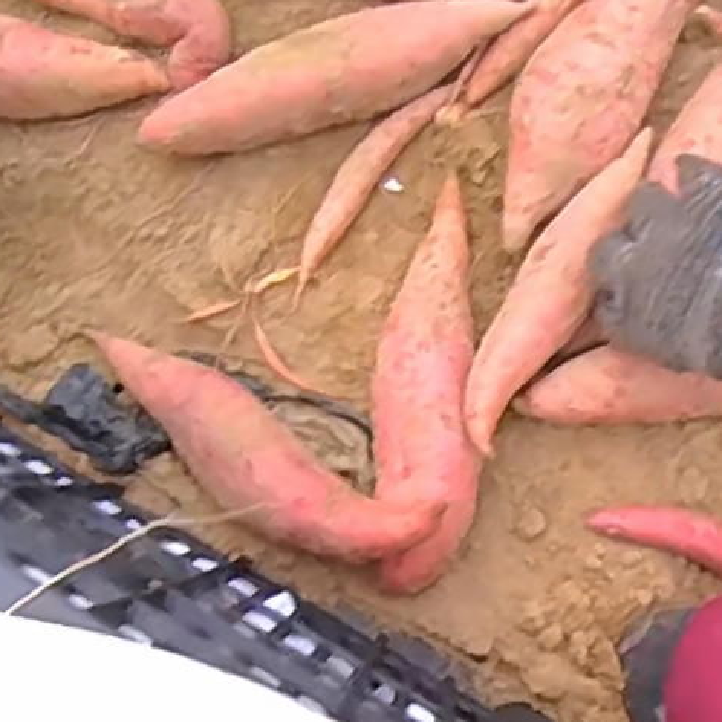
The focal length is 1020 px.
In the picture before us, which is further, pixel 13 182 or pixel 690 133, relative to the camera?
pixel 13 182

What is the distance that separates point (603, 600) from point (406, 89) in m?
0.315

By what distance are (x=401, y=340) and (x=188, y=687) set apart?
0.980ft

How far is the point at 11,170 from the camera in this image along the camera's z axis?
0.648 m

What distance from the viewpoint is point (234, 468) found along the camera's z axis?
0.545 metres

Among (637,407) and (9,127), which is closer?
(637,407)

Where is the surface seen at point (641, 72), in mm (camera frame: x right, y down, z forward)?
(159, -164, 587)

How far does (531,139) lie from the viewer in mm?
579

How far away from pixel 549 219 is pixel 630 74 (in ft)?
0.300

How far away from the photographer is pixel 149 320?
64.2 cm

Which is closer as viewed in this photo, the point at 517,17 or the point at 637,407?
the point at 637,407

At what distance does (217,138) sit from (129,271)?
0.332 ft

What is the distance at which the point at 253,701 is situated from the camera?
0.971 ft

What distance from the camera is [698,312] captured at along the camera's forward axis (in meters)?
0.485

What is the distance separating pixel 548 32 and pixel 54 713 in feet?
1.565

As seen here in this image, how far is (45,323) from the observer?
641mm

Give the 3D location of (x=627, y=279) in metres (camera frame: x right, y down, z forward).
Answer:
(0.132, -0.040, 0.510)

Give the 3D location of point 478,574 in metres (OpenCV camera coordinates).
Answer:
(0.064, 0.118, 0.563)

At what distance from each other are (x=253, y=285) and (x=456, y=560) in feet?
0.665

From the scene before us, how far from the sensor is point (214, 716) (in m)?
0.295

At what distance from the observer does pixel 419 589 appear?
0.549 m
